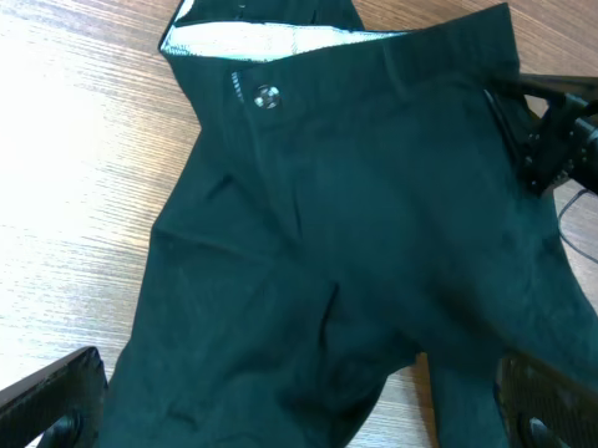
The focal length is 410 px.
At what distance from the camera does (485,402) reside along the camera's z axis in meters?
0.335

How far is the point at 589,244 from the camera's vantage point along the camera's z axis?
39.5 cm

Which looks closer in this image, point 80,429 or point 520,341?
point 80,429

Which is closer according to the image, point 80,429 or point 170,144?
point 80,429

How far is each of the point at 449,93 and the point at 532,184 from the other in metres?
0.098

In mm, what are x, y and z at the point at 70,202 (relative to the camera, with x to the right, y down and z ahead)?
(-158, -15, 279)

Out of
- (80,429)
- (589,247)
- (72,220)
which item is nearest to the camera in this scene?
(80,429)

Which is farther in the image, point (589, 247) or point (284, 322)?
point (589, 247)

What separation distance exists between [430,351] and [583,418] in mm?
293

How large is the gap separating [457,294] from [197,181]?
0.226m

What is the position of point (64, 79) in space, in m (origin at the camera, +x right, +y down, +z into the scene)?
(-0.159, -0.099, 0.274)

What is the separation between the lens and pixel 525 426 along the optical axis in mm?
83

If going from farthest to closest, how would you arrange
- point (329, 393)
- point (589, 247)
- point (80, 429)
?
point (589, 247), point (329, 393), point (80, 429)

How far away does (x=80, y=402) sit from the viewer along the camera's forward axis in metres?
0.085

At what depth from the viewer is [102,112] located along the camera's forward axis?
281 mm

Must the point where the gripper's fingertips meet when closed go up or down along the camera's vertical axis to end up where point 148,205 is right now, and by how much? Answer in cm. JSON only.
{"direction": "up", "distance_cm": 4.7}

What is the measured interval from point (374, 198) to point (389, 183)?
18 mm

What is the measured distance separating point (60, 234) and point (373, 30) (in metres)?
0.279

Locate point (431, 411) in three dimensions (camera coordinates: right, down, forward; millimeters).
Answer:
(120, 170, 362)

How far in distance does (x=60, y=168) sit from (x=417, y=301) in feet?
0.936

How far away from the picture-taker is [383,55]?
0.311 metres

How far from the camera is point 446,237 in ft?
1.076

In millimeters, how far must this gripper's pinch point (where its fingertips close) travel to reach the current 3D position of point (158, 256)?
219

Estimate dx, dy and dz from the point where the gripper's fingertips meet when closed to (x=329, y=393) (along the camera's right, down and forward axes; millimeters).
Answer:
(24, 102, 227)

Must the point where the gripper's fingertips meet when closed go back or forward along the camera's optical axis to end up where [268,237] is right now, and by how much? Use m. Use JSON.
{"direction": "forward", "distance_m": 0.209}

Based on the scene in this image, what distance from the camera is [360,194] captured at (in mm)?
313

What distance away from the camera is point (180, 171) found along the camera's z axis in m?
0.296
